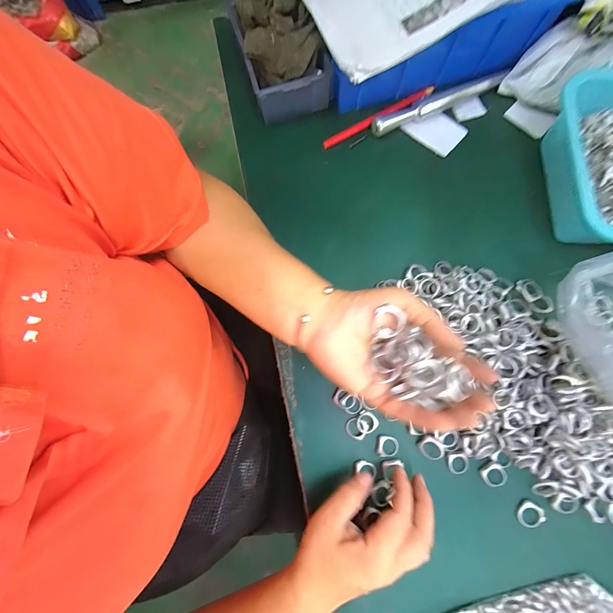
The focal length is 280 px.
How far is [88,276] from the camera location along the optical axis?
143mm

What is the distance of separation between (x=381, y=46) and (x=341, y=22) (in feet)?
0.175

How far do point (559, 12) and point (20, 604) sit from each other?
66.4 cm

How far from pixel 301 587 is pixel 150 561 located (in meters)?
0.118

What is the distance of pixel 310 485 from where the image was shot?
0.295 meters

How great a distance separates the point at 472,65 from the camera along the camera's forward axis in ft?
1.163

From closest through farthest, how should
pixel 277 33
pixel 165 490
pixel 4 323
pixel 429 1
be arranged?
pixel 4 323
pixel 165 490
pixel 429 1
pixel 277 33

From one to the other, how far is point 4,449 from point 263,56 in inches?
16.92

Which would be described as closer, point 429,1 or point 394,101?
point 429,1

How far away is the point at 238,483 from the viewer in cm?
34.7

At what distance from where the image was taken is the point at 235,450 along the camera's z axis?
359 mm

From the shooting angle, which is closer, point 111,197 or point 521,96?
point 111,197

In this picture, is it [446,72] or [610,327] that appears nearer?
[610,327]

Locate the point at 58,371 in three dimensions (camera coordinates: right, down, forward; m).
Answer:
(-0.129, 0.034, 0.145)

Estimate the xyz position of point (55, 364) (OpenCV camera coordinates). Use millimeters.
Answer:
(-128, 29, 143)

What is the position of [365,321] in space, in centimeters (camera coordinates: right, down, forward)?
(4.2, 1.1, 20.0)

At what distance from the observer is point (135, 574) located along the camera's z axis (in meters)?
0.187

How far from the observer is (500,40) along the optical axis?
332 millimetres

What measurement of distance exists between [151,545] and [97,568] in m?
0.041

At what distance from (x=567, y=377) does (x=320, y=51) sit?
0.439 metres

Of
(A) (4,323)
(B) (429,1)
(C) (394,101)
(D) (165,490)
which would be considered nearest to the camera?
(A) (4,323)

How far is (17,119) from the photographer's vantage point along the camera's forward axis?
114 mm

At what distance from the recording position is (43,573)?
143 mm
